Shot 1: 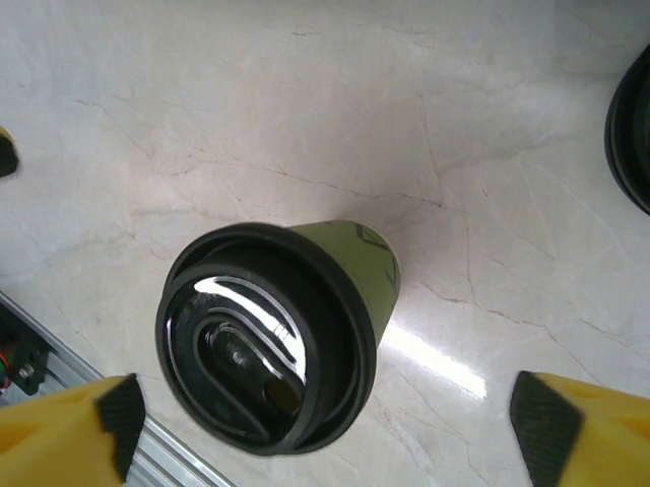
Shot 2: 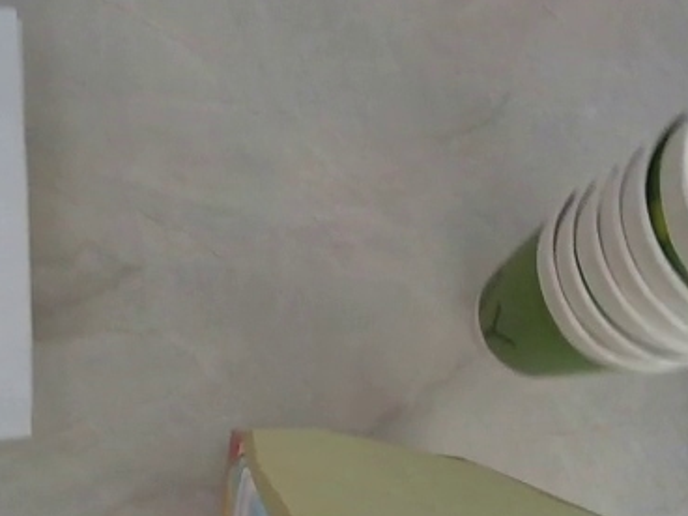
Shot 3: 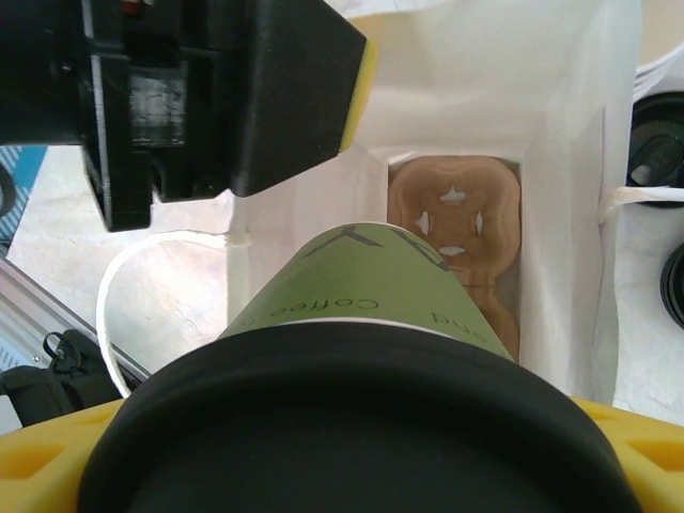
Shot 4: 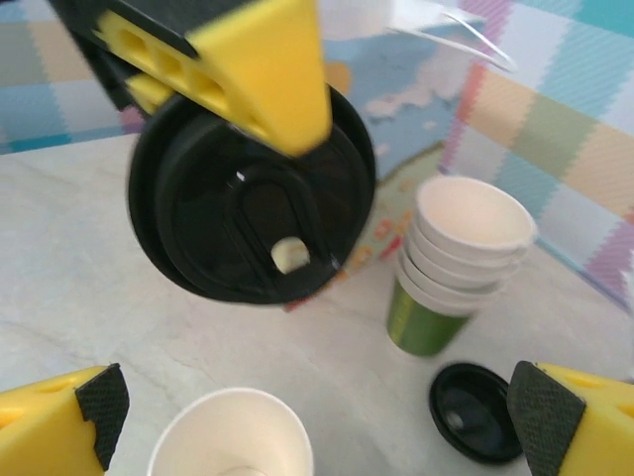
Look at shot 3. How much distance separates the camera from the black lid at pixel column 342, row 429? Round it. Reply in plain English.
The black lid at pixel column 342, row 429 is at a depth of 6 centimetres.
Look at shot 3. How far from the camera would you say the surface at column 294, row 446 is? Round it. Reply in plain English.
The estimated depth of the surface at column 294, row 446 from the camera is 5 centimetres.
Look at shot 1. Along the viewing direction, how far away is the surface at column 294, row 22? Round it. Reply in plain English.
The camera sees the surface at column 294, row 22 at a depth of 23 centimetres.
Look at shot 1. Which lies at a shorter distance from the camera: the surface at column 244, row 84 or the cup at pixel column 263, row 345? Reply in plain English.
Comparing how far the surface at column 244, row 84 and the cup at pixel column 263, row 345 are from the camera, the nearer is the cup at pixel column 263, row 345.
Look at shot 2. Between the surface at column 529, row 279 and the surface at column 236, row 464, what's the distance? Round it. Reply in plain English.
A string stretched from the surface at column 529, row 279 to the surface at column 236, row 464 would measure 16 centimetres.
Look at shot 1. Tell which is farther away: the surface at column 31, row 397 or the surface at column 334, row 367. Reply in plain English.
Between the surface at column 31, row 397 and the surface at column 334, row 367, the more distant from the lens is the surface at column 31, row 397.
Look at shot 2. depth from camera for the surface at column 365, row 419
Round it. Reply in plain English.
The camera is separated from the surface at column 365, row 419 by 38 centimetres.
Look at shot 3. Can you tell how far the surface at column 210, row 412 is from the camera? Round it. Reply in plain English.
The estimated depth of the surface at column 210, row 412 from the camera is 6 centimetres.
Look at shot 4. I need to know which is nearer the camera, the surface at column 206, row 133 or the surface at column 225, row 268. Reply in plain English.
Of the two, the surface at column 206, row 133 and the surface at column 225, row 268, the one nearest the camera is the surface at column 206, row 133.
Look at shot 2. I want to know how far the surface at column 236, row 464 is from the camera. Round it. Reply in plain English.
The z-distance from the camera to the surface at column 236, row 464 is 35 centimetres.
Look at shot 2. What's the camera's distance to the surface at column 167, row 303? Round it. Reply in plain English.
The distance from the camera to the surface at column 167, row 303 comes out to 37 centimetres.
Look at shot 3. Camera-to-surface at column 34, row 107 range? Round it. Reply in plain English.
From the lens, the surface at column 34, row 107 is about 10 centimetres away.
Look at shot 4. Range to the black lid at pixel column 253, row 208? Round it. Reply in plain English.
The depth of the black lid at pixel column 253, row 208 is 13 centimetres.
